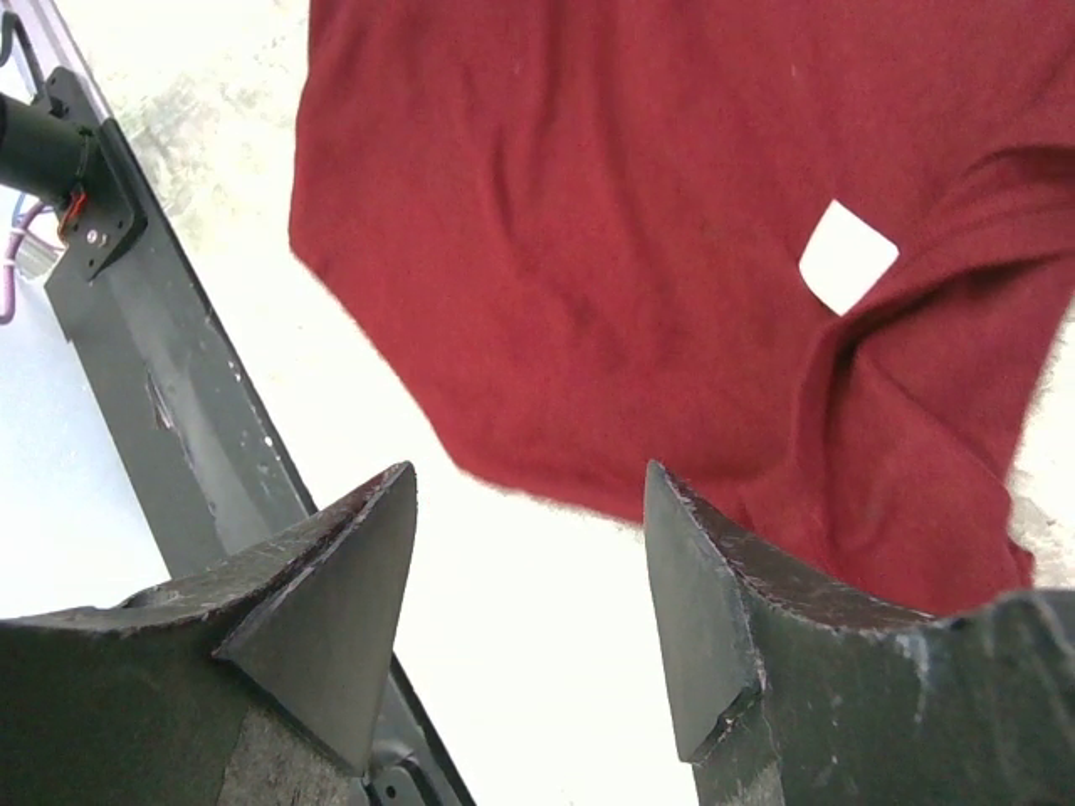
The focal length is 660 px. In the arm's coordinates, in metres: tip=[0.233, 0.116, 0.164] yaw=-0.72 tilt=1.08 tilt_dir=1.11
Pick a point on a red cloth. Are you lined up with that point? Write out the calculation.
Red cloth: at (561, 202)
Where the gripper would land, going straight down: (694, 488)
Gap right in the picture ≈ -0.061 m
Gap up in the picture ≈ 0.142 m
Picture right, in the arm's axes = (cos(yaw), sin(yaw)) = (cos(-0.72), sin(-0.72)) = (0.752, -0.659)
Picture up, in the arm's axes = (-sin(yaw), cos(yaw)) = (0.659, 0.752)
Move = gap right * picture right + gap up * picture up = -0.061 * (0.752, -0.659) + 0.142 * (0.659, 0.752) = (0.048, 0.147) m
Goal = tip + move = (0.233, 0.116) + (0.048, 0.147) = (0.281, 0.263) m
Distance to move = sqrt(0.048^2 + 0.147^2) = 0.155 m
Lined up (within 0.02 m)? 0.155 >= 0.02, so no
